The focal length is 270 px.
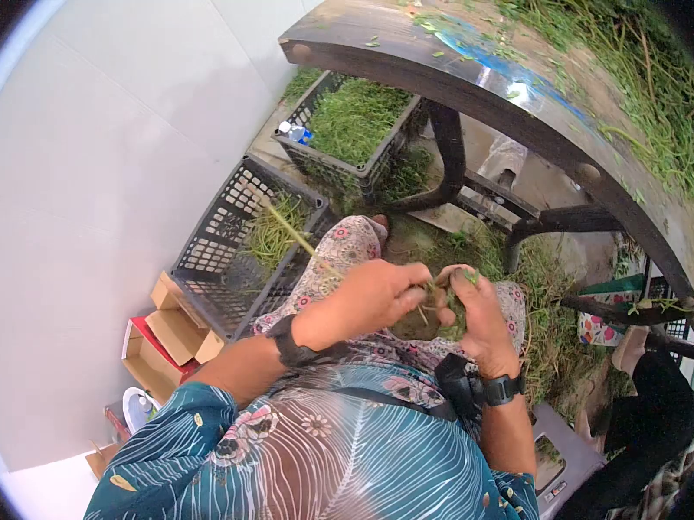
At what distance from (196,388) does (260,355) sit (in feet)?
0.277

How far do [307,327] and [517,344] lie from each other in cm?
36.3

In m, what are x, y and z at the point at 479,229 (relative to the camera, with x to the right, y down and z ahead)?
(0.482, -0.114, 0.880)

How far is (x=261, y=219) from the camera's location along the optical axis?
99.2cm

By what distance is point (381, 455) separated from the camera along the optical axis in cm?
18.6

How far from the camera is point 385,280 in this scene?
0.246 metres

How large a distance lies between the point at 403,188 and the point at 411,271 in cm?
74.1

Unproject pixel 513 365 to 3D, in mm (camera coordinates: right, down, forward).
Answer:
(190, 118, 242)

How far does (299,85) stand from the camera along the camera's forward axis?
1071 mm

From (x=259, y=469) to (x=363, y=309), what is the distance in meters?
0.169

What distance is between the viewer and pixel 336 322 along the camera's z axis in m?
0.247

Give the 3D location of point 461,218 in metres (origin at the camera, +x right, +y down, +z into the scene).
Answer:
(0.410, -0.153, 0.891)

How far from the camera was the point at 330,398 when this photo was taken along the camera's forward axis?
0.806 ft

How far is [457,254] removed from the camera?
88.6cm

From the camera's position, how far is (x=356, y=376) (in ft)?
0.963

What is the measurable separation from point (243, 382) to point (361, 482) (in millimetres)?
159

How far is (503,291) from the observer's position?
43.1 centimetres
